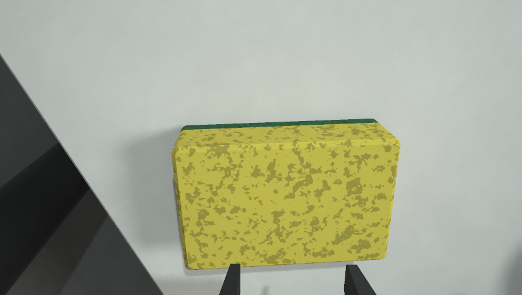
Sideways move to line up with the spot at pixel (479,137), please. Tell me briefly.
Just about 109 millimetres right.
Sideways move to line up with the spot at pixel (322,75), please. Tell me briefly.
Just about 21 millimetres right.
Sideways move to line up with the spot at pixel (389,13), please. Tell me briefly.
Just about 51 millimetres right.
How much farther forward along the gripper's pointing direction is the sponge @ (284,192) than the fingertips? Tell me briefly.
Approximately 60 millimetres.
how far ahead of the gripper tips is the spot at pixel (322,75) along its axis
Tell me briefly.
91 millimetres more.
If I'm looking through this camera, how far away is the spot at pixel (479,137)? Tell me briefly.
Depth: 200 millimetres.
